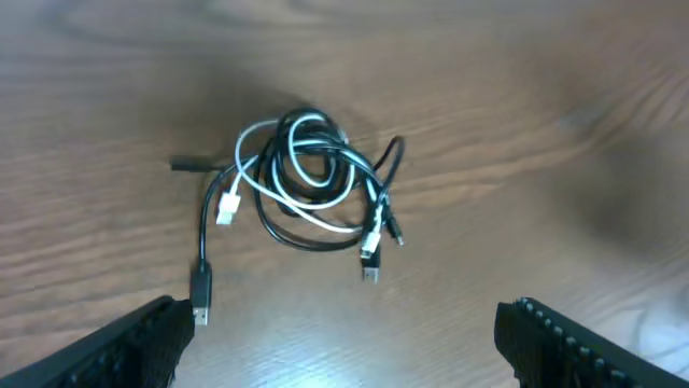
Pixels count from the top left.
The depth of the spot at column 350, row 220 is 31.3 cm.
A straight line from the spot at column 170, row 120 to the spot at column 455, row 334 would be 31.1 cm long.
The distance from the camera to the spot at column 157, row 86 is 29.3 cm.
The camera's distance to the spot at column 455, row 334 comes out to 31.7 cm.
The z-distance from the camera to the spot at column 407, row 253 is 32.1 cm.
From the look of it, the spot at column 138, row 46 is 29.5 cm from the camera.
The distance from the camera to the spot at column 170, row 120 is 29.0 cm.
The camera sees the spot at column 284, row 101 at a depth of 31.9 cm.
